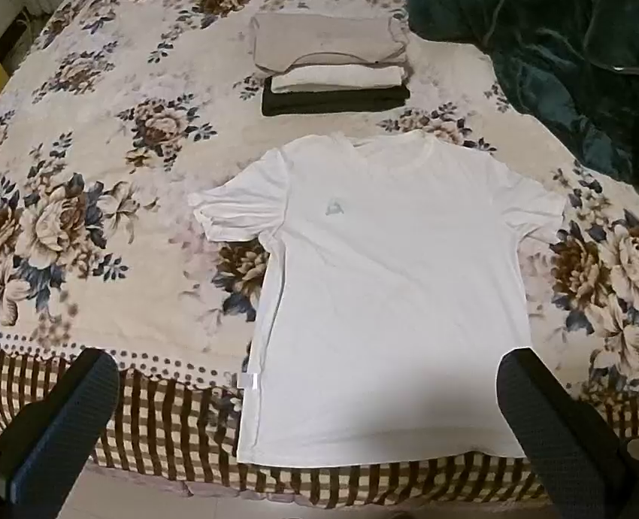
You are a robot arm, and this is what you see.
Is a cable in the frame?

no

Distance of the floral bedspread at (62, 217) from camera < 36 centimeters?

no

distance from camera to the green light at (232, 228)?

I don't see a green light.

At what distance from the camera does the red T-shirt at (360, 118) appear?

I can't see the red T-shirt here.

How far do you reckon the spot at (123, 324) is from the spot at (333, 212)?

That's roughly 43.8 centimeters.

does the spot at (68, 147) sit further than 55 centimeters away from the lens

yes

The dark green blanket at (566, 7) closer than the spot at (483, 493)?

no

